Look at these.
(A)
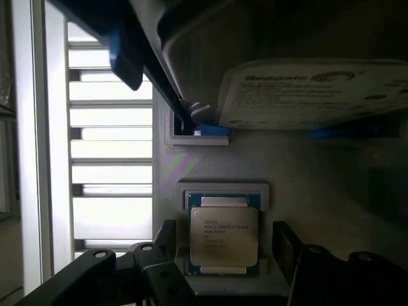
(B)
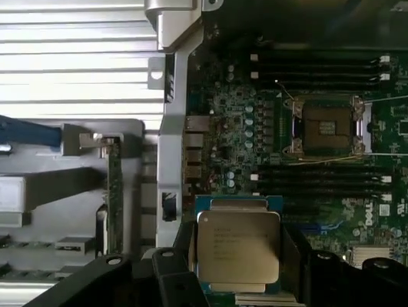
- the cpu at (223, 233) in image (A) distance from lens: 15.4 cm.
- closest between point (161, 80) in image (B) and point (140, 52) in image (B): Point (161, 80) in image (B).
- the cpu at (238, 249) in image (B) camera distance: 13.5 cm.
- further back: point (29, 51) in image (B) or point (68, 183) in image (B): Point (29, 51) in image (B).
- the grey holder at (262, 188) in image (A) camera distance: 15.6 cm.
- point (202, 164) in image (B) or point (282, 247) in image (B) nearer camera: Point (282, 247) in image (B).
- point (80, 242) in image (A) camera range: 18.0 cm.
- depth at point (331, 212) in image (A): 16.6 cm.
